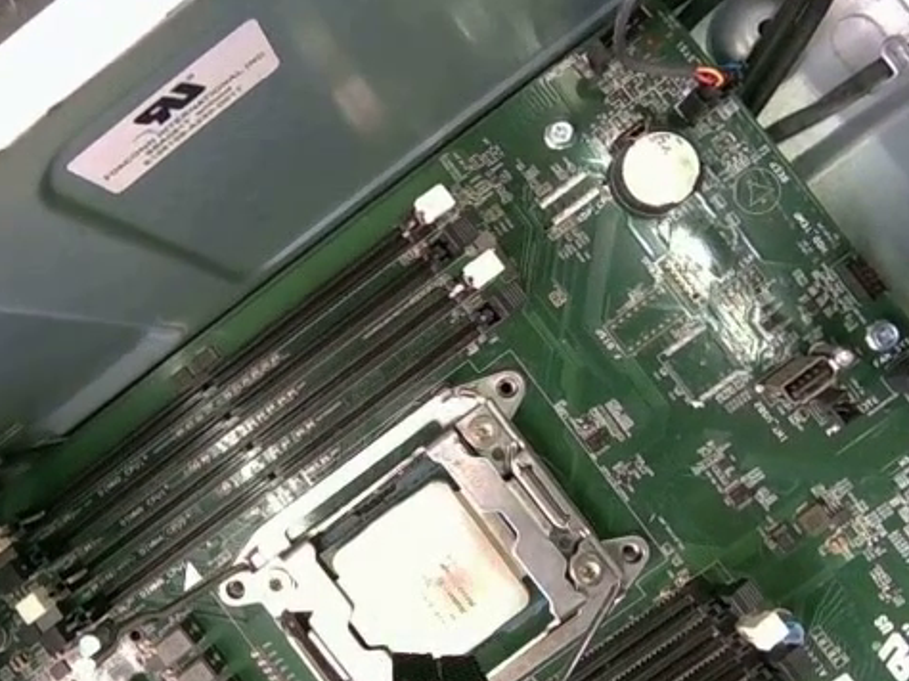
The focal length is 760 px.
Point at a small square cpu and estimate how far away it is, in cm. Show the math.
Pixel: (437, 572)
Opposite edges: (356, 633), (489, 539)
Size in the image = √((489 − 356)² + (633 − 539)²) = 163 px
Actual size ≈ 4.4 cm
Distance = focal length × actual size / size in the image = 760 × 4.4 / 163 = 20.5 cm
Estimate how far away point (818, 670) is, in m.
0.202
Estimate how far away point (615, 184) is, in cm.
20.3
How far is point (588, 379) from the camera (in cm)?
20.5
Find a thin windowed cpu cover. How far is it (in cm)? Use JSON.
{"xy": [544, 498], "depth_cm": 19.9}
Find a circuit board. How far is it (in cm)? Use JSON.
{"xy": [687, 335], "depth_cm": 20.3}
